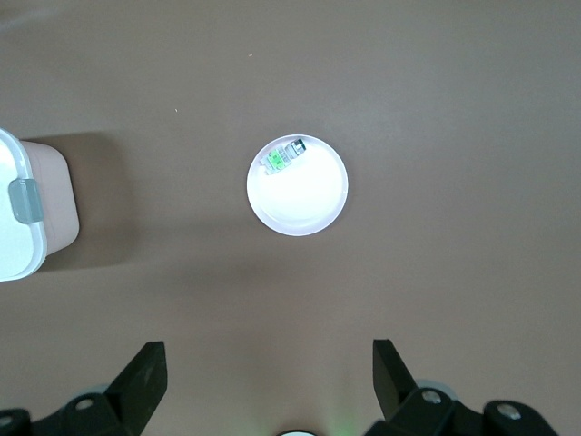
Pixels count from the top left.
<question>Estimate depth: the surface at x=73, y=96.</question>
<answer>Roughly 0.645 metres.</answer>
<question>Guess how far the surface at x=196, y=144 is from the lens.</question>
<answer>Estimated at 0.653 metres.</answer>
<question>Tell me how far into the scene the surface at x=418, y=72 sits, measured from the camera.</question>
<answer>Around 0.622 metres.</answer>
<question>So how far away from us is the surface at x=490, y=338 in this picture?</question>
<answer>Maybe 0.697 metres.</answer>
<question>Taking depth into account, what's the distance between the surface at x=116, y=52 and the surface at x=18, y=113?</question>
<answer>Around 0.221 metres, point to point.</answer>
<question>Judge whether the surface at x=481, y=146 lies more than 0.4 metres away from the camera.</question>
<answer>yes</answer>
